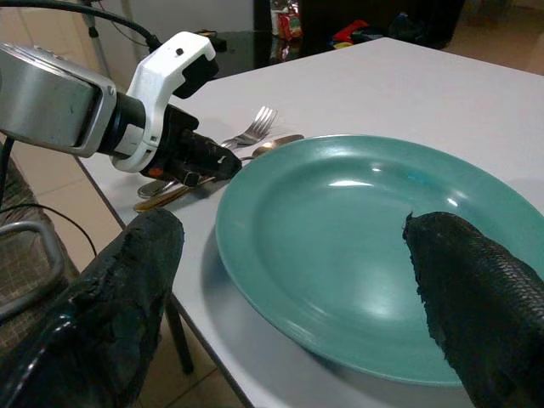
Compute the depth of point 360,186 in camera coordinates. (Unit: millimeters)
Depth: 293 mm.
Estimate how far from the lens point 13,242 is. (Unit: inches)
Somewhere near 22.9 in.
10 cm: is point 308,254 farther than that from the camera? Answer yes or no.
yes
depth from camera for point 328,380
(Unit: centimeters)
About 17.9 cm from the camera.
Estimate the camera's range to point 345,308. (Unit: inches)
The depth is 8.0 in.
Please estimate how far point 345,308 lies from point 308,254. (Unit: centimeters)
About 4.7 cm apart.
